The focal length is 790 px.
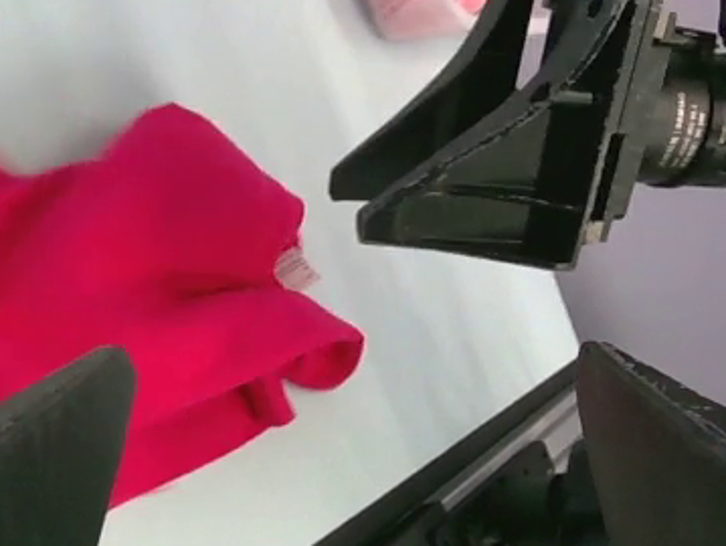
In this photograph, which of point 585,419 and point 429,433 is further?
point 429,433

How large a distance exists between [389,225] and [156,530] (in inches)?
10.40

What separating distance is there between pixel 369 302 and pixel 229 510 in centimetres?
21.5

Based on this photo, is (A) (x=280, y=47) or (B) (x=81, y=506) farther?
(A) (x=280, y=47)

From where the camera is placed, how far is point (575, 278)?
934 mm

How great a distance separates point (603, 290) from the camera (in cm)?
91.8

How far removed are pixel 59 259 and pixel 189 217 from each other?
0.320 ft

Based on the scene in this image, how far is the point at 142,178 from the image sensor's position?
435 mm

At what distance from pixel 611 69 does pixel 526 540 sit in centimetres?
47.5

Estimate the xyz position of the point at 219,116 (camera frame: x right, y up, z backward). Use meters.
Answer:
(-0.104, 0.114, -0.567)

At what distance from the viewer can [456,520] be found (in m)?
0.635

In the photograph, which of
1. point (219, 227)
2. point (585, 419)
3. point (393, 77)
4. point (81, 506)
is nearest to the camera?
point (81, 506)

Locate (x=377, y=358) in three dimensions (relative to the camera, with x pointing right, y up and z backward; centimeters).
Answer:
(1.1, -6.7, -62.8)

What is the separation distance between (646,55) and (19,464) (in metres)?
0.240

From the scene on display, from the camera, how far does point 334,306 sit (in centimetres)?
60.5

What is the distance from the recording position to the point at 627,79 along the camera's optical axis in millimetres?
267

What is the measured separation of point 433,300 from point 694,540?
2.000ft

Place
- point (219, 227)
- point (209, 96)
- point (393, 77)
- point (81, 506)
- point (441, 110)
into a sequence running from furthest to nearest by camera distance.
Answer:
point (393, 77), point (209, 96), point (219, 227), point (441, 110), point (81, 506)

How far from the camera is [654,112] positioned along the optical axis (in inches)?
11.10

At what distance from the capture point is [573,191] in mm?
280

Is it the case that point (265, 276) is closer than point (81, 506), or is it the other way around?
point (81, 506)

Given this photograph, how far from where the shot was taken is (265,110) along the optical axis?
0.607 meters

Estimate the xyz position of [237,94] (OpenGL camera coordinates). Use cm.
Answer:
(-9.4, 13.5, -58.9)
